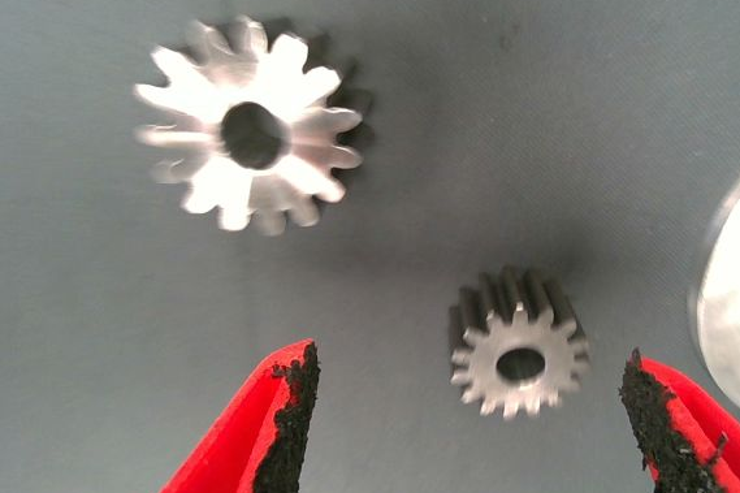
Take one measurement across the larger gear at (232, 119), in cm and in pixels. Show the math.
Actual span ~ 4.2 cm
Opposite edges: (166, 86), (334, 170)
Span in the image = sqrt((334 - 166)**2 + (170 - 86)**2) = 188 px
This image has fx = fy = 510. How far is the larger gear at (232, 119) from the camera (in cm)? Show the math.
Distance from the camera = focal length * actual span / span in the image = 510 * 4.2 / 188 = 11.4 cm
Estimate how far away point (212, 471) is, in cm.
6.6
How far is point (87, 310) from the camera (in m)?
0.176
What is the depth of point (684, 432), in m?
0.075
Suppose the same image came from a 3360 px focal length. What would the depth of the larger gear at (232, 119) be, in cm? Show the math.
Distance from the camera = focal length * actual span / span in the image = 3360 * 4.2 / 188 = 75.1 cm
